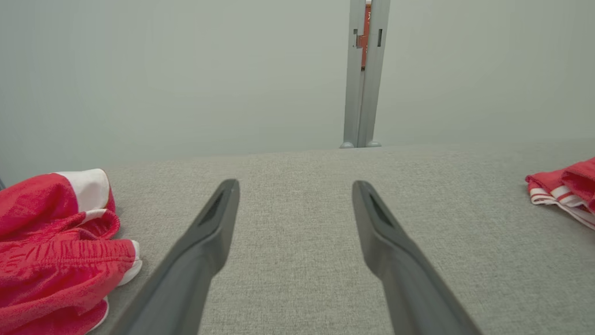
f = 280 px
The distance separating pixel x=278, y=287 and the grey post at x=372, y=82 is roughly 565 mm.
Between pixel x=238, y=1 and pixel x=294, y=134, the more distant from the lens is pixel x=294, y=134.
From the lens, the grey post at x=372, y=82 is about 656 mm away.
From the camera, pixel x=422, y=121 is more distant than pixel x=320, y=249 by 475 mm.
